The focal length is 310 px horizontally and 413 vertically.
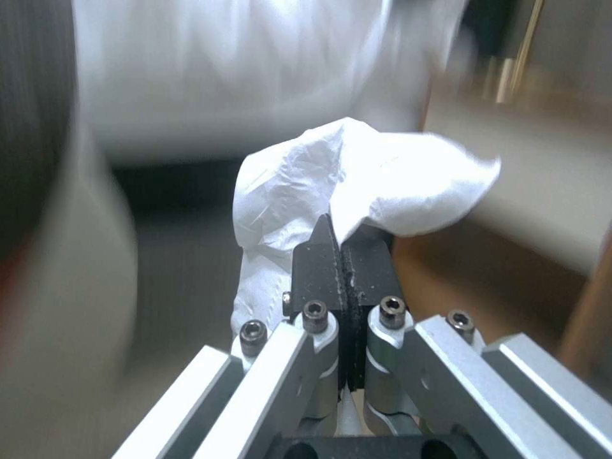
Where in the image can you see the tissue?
(363, 178)

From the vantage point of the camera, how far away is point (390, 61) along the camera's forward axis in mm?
537

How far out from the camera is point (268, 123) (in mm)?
471

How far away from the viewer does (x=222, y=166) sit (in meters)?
0.463

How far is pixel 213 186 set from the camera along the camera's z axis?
0.468 m

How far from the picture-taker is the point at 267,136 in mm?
476
